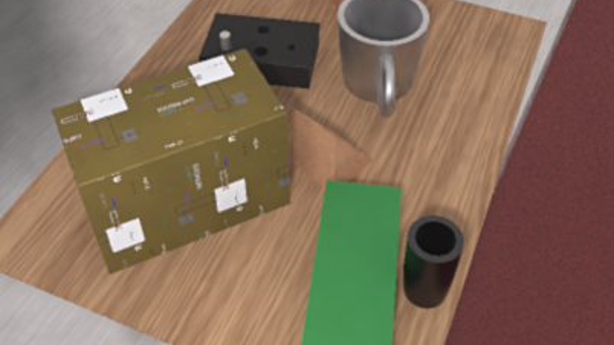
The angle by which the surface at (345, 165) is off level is 90 deg.
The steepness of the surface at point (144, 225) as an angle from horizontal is 90 deg.
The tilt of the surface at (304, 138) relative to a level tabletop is 90 deg.
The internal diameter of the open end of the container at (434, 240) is 2.5 cm.
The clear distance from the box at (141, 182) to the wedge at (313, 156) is 1.8 cm.
